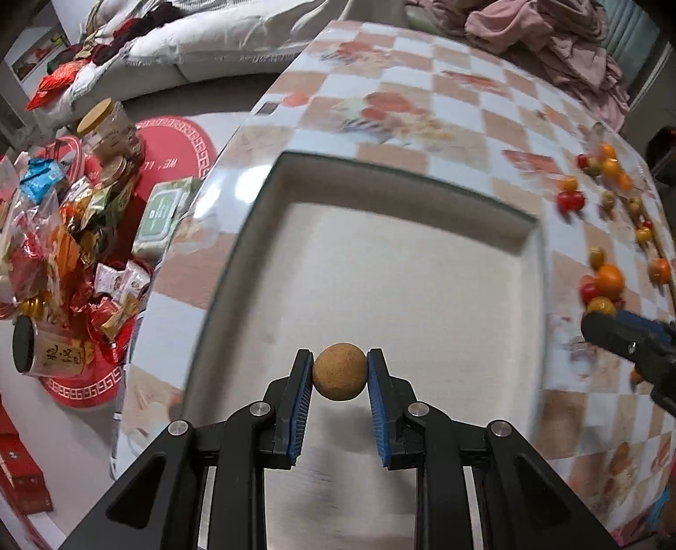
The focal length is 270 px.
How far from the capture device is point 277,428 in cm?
6.8

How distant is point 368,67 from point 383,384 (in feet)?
1.239

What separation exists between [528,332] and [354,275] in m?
0.132

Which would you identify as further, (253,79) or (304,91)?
(253,79)

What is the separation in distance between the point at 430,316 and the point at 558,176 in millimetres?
256

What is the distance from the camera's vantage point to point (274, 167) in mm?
187

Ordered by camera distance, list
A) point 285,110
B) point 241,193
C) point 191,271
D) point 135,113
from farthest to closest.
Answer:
point 135,113
point 285,110
point 241,193
point 191,271

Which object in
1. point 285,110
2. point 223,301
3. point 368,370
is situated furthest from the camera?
point 285,110

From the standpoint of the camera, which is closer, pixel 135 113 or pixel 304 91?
pixel 304 91

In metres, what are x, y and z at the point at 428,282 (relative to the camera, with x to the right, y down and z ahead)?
(0.064, 0.005, 0.185)

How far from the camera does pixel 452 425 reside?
63mm

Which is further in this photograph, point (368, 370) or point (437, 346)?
point (437, 346)

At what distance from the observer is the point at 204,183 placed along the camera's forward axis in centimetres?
22.1

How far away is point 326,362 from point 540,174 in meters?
0.305

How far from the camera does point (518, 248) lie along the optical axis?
187mm

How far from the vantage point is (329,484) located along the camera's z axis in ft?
0.439

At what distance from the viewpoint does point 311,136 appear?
238 millimetres

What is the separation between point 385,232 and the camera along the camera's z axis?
0.198m

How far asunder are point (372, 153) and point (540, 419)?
0.271m

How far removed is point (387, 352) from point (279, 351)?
0.069 meters

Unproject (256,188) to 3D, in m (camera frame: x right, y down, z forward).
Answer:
(-0.069, -0.074, 0.217)

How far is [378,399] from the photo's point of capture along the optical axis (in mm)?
83

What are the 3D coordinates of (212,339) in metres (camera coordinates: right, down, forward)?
(-0.079, 0.040, 0.155)
